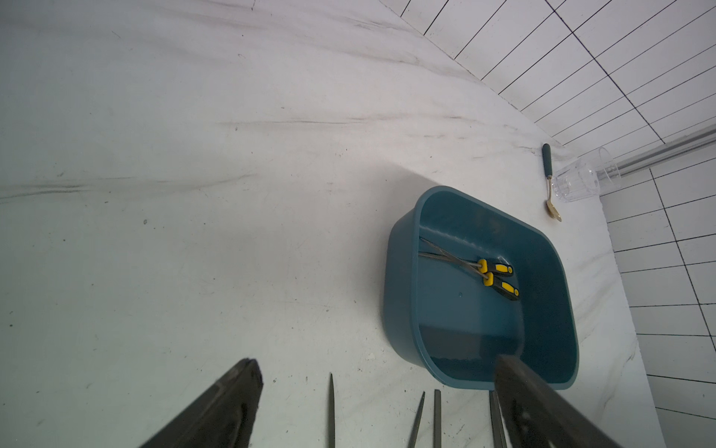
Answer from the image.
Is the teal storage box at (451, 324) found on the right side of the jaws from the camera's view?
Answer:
yes
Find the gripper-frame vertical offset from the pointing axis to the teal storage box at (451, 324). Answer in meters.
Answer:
down: 0.136m
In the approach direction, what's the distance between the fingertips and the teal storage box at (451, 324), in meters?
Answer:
~0.145m
